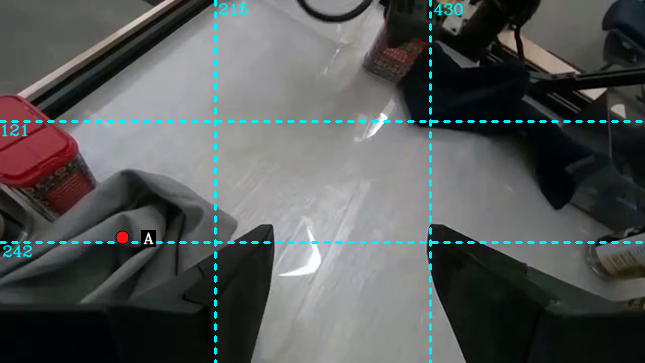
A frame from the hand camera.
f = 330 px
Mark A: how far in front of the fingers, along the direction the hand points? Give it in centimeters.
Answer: 9.4 cm
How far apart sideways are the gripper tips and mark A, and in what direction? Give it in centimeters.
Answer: 14.5 cm to the left
